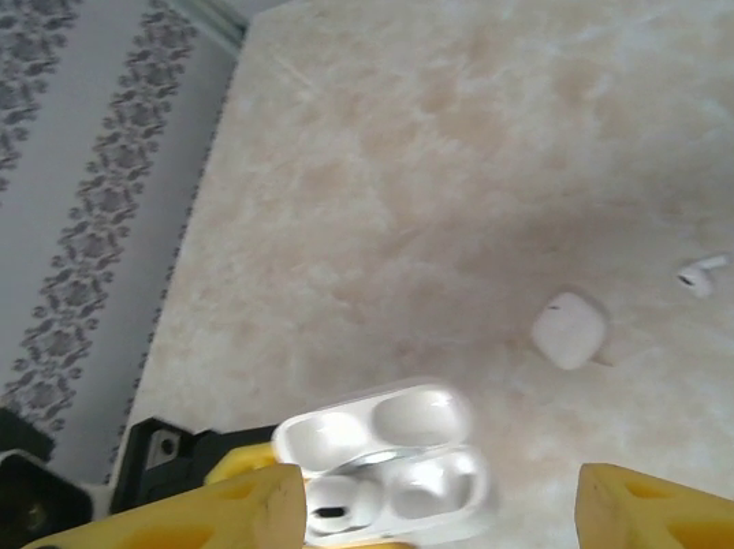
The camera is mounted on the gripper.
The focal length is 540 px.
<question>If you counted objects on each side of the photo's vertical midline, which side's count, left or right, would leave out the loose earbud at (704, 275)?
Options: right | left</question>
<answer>left</answer>
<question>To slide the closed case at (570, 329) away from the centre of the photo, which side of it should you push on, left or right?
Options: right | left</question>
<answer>left</answer>
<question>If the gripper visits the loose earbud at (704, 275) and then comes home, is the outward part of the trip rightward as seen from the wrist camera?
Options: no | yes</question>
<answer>yes</answer>
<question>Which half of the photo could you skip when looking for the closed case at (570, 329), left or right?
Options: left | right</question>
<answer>left</answer>
